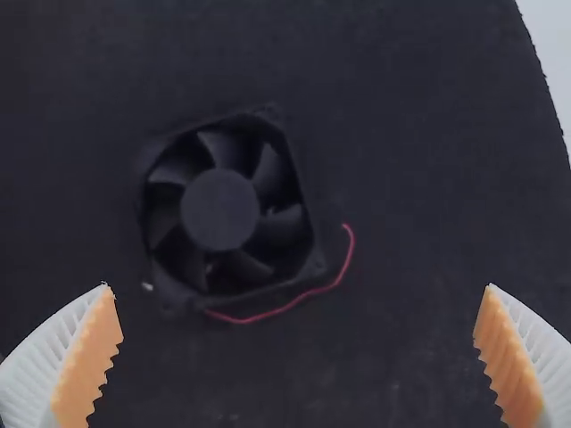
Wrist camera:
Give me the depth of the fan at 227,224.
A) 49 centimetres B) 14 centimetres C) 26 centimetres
C
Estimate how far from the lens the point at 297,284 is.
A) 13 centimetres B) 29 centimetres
B
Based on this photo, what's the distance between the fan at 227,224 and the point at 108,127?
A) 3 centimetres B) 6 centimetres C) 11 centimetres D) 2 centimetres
C
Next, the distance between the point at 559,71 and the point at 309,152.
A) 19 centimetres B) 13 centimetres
A
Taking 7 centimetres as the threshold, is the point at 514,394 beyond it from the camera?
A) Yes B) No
A
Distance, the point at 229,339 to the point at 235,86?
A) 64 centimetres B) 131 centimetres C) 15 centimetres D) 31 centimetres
C
